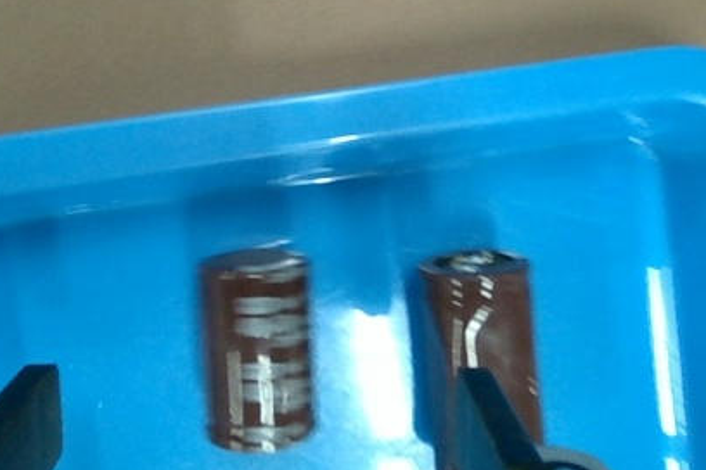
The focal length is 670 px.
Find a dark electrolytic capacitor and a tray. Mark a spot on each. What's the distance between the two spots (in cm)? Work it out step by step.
Dark electrolytic capacitor: pixel (253, 287), depth ~ 16.4 cm
Tray: pixel (646, 175), depth ~ 19.7 cm
Gap in the image plane ~ 11.7 cm
Depth gap = 19.7 - 16.4 = 3.3 cm
Straight-line distance = sqrt(gap in the image plane**2 + depth gap**2) = sqrt(11.7**2 + 3.3**2) = 12.2 cm
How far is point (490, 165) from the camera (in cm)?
19.3
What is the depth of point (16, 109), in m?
0.185
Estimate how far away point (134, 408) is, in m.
0.190
